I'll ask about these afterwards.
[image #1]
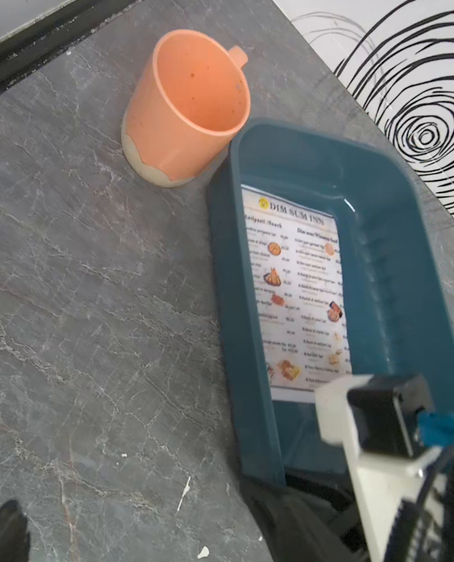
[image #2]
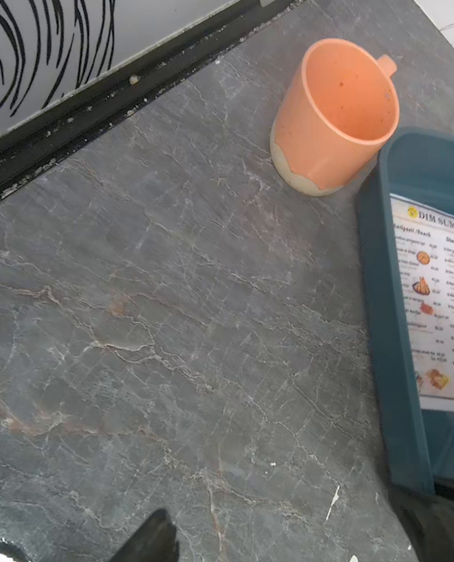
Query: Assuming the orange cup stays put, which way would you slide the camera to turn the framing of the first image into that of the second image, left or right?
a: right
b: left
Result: b
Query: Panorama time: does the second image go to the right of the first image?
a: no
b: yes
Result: a
